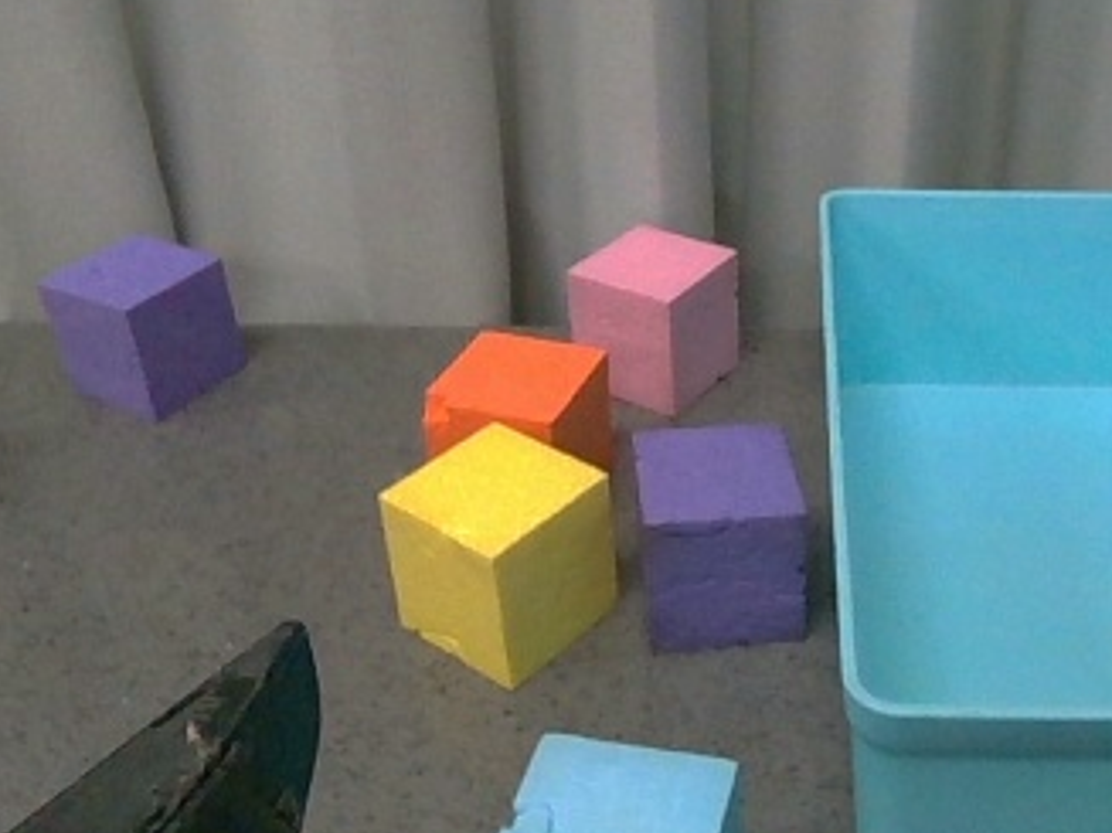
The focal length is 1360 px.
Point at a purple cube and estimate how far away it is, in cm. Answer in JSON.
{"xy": [141, 314], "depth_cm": 62.4}
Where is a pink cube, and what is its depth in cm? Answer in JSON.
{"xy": [654, 290], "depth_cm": 63.2}
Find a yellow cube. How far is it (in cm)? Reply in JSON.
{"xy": [498, 525], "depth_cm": 47.2}
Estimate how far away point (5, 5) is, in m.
0.627
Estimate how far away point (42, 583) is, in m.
0.541
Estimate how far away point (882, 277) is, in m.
0.640
